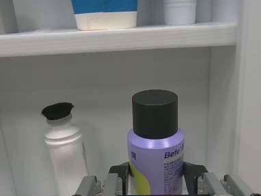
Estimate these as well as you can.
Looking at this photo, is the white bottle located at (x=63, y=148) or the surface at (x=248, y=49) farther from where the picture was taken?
the white bottle located at (x=63, y=148)
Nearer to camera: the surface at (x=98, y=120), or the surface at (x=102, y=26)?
the surface at (x=102, y=26)
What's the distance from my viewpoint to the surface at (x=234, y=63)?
about 231 millimetres
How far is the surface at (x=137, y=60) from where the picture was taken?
about 326 millimetres
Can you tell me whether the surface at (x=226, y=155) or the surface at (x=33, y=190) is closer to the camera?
the surface at (x=226, y=155)
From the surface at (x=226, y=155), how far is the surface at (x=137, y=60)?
about 147 millimetres
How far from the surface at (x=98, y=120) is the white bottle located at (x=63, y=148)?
about 76 millimetres
